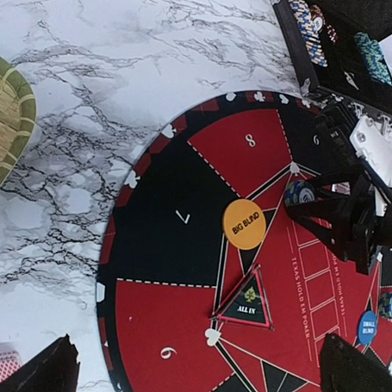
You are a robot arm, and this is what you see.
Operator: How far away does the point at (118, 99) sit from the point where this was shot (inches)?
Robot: 10.0
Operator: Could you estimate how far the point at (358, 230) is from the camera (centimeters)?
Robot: 20.6
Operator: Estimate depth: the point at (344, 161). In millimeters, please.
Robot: 208
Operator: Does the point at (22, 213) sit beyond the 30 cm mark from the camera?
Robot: no
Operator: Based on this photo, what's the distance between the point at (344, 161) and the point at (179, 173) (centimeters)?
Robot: 14.1
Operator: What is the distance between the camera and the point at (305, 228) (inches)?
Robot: 11.3
